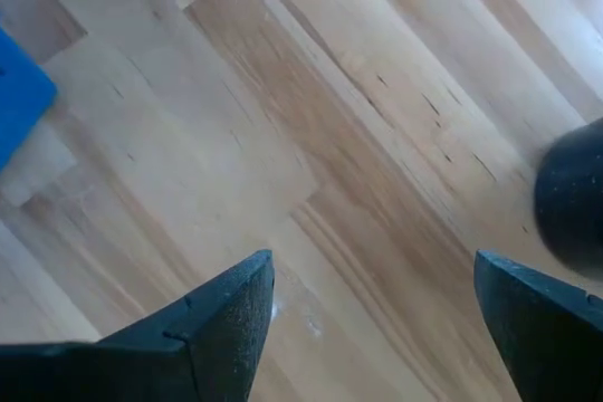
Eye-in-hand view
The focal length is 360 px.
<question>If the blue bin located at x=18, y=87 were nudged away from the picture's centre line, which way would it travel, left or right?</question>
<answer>left</answer>
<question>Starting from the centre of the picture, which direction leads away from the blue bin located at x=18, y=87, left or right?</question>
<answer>right</answer>
